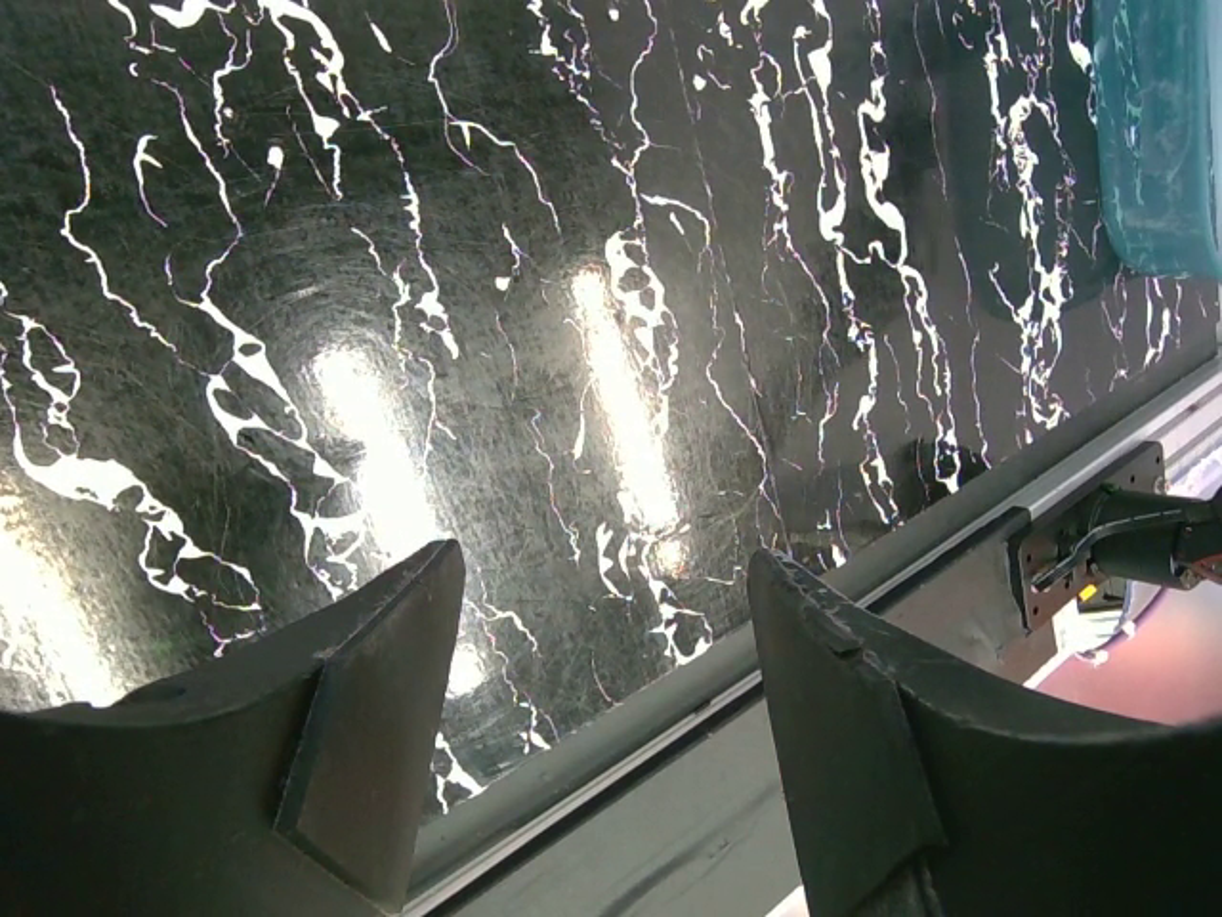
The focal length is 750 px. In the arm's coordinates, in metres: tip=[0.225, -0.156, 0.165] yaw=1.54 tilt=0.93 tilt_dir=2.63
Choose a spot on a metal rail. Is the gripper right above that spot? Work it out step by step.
Metal rail: pixel (993, 497)
Spot straight below the gripper: (394, 487)
Error right in the picture ≈ 0.396 m
Error up in the picture ≈ -0.026 m
Picture right, in the arm's axes = (cos(yaw), sin(yaw)) = (cos(1.54), sin(1.54)) = (0.031, 1.000)
Picture up, in the arm's axes = (-sin(yaw), cos(yaw)) = (-1.000, 0.031)
Move = error right × picture right + error up × picture up = 0.396 × (0.031, 1.000) + (-0.026) × (-1.000, 0.031) = (0.038, 0.395) m
New position = tip + move = (0.225, -0.156) + (0.038, 0.395) = (0.263, 0.239) m
Distance to move = √(0.038² + 0.395²) = 0.397 m
Lined up (within 0.02 m)? 0.397 ≥ 0.02, so no
